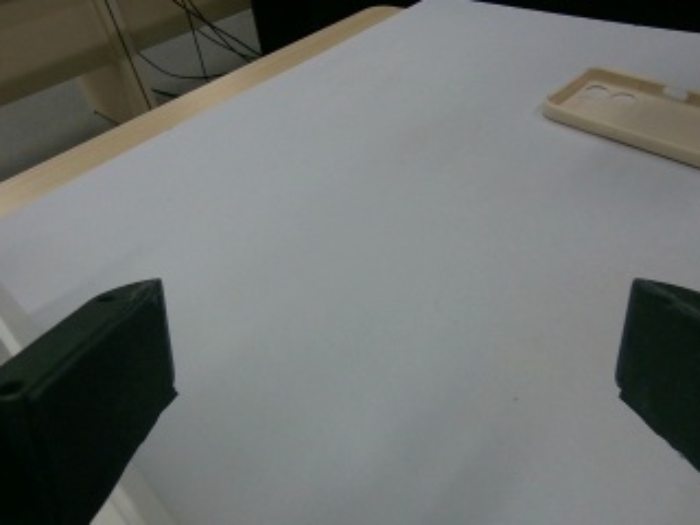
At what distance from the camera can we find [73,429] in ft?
0.213

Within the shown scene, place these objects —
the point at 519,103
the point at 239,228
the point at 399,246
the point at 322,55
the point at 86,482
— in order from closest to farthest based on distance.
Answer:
the point at 86,482 → the point at 399,246 → the point at 239,228 → the point at 519,103 → the point at 322,55

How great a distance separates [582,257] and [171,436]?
0.231 m

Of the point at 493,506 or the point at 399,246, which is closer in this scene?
the point at 493,506

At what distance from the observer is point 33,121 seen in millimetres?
2114

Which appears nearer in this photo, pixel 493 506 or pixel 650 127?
pixel 493 506

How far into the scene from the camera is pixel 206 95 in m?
0.518

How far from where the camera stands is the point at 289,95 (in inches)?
17.68

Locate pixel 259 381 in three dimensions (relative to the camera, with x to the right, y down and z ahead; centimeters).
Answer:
(-4.3, 5.7, 22.6)

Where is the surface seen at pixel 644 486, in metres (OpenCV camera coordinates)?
(0.112, 0.085, 0.177)

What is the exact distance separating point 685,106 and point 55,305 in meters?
0.463

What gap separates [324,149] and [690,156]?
0.254 meters

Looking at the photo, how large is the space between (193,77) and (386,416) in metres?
2.244

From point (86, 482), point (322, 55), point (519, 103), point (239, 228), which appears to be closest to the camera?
point (86, 482)

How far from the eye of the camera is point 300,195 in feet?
1.088

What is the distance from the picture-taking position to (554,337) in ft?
0.751

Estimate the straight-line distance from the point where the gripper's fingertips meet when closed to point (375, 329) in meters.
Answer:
0.132

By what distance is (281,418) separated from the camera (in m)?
0.211

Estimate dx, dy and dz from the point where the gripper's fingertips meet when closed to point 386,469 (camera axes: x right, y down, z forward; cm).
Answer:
(0.4, 7.6, 7.7)

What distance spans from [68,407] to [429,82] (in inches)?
17.13

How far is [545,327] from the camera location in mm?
234

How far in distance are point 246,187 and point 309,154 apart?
0.191 feet

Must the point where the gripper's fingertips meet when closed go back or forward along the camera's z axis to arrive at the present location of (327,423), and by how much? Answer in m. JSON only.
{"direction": "forward", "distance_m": 0.094}

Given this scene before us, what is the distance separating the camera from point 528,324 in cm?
23.6

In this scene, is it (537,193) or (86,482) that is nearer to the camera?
(86,482)

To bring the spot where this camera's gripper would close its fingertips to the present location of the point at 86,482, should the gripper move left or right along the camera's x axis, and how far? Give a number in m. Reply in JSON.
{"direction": "left", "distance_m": 0.049}

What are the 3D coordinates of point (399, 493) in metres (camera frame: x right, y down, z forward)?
(0.019, 0.090, 0.184)
